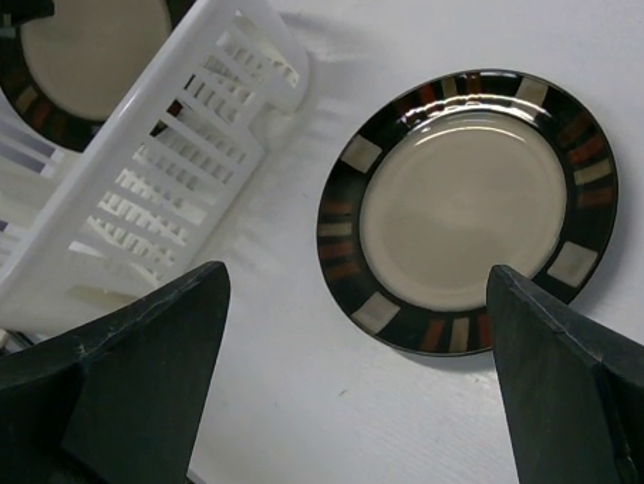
> Okay, the surface at (125, 436) versus the surface at (294, 7): which one's closer to the camera? Reply in plain English.
Of the surface at (125, 436) and the surface at (294, 7), the lower depth value goes to the surface at (125, 436).
> Which of the surface at (122, 40) or the surface at (303, 477) is the shorter distance from the camera? Reply in plain English.
Of the surface at (122, 40) and the surface at (303, 477), the one in front from the camera's view is the surface at (303, 477).
> Please tell me the depth of the surface at (290, 194) as seen from the camera. Roughly is fine. Reply in plain English.
In camera coordinates, the surface at (290, 194) has a depth of 51 centimeters.
> i need the depth for the surface at (334, 137)
Roughly is fine. Reply in plain English.
Relative to the camera, the surface at (334, 137) sits at a depth of 51 centimeters.
> Checking: how far is the surface at (579, 328) from my camera right now? Roughly is fine. Reply in plain English.
The z-distance from the camera to the surface at (579, 328) is 10 centimeters.
> Measure how far the surface at (579, 328) and the surface at (290, 194) are from each other. Roughly is fine. Reply in plain English.
The real-world distance between the surface at (579, 328) and the surface at (290, 194) is approximately 42 centimeters.
> For the log: distance between the surface at (122, 40) and the surface at (125, 436)? Roughly is fine. Reply in plain English.
The Euclidean distance from the surface at (122, 40) to the surface at (125, 436) measures 51 centimeters.
> Not the pixel distance, the real one: how far is the surface at (303, 477) from the surface at (294, 7)? Roughly is fine. Reply in plain English.
The surface at (303, 477) and the surface at (294, 7) sit about 48 centimeters from each other.
